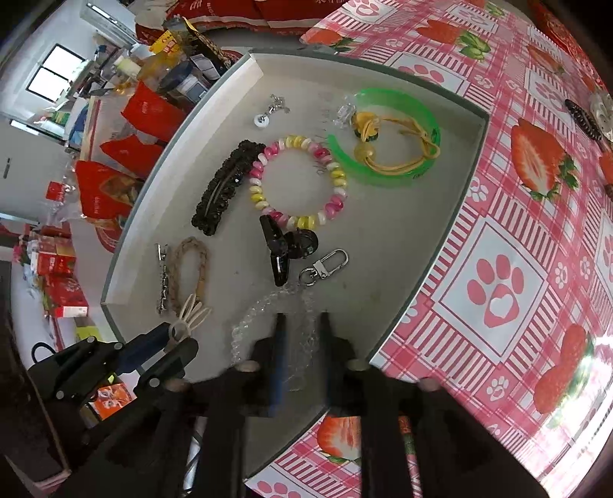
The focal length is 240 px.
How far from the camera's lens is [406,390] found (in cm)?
6.6

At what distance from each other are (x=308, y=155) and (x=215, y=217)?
0.078 m

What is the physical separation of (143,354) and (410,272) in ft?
0.604

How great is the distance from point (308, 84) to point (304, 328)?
0.191m

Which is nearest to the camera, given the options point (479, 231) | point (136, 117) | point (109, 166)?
point (479, 231)

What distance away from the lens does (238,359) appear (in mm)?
149

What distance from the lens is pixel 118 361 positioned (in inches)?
4.44

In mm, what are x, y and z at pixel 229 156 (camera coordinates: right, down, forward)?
(-58, -86, 173)

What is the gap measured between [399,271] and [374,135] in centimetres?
8.9

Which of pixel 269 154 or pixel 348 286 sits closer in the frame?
pixel 348 286

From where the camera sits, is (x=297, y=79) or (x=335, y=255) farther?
(x=297, y=79)

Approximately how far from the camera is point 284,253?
133 millimetres

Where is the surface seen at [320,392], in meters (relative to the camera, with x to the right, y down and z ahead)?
(0.012, 0.082, 0.131)

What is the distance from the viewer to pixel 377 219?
132 mm

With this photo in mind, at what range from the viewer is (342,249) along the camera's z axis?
0.448 ft

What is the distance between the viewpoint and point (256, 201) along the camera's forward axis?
154mm

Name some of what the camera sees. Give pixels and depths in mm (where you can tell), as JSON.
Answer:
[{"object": "silver clasp", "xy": [326, 264], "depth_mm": 139}, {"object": "strawberry tablecloth", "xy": [498, 299], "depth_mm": 107}, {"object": "clear bead chain", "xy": [249, 318]}]

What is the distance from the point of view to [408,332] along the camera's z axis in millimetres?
125
